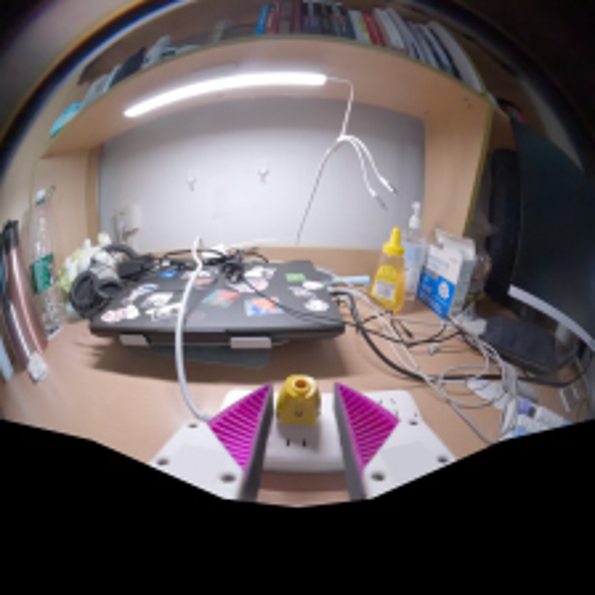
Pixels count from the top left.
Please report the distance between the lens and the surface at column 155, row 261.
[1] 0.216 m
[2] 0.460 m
[2]
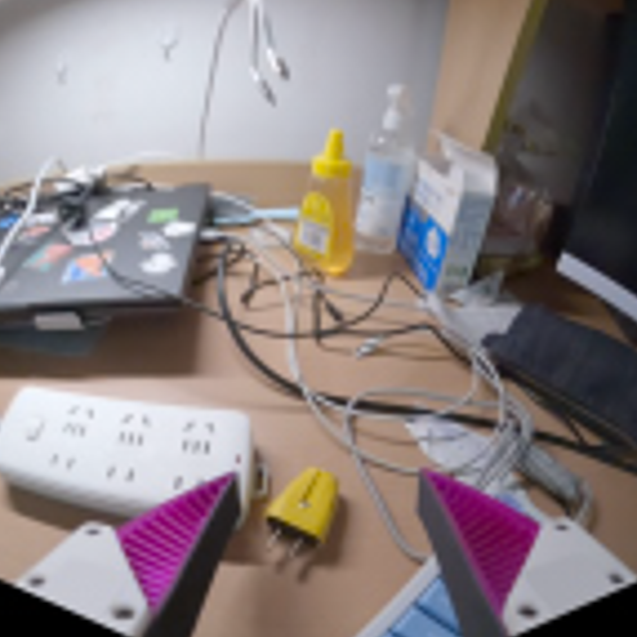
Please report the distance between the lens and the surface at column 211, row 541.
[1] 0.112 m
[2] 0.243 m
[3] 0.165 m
[1]
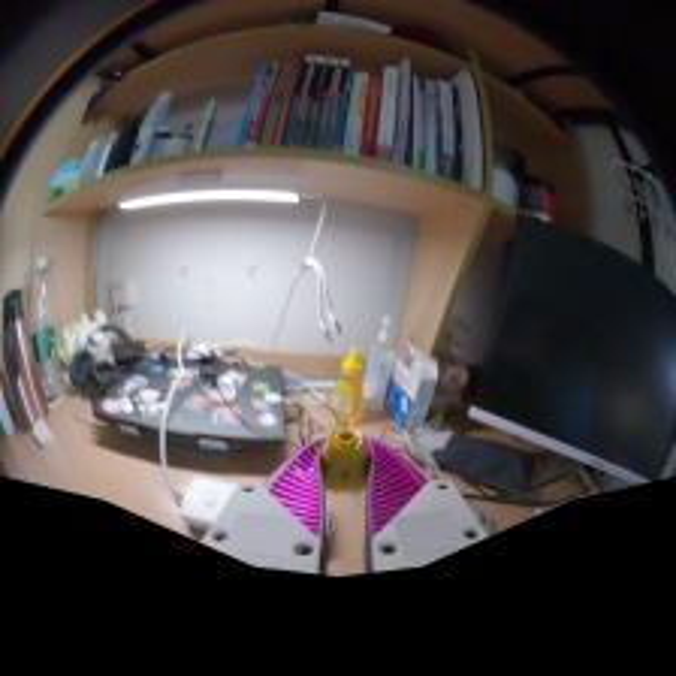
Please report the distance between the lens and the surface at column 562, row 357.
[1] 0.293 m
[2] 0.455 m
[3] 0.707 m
[1]
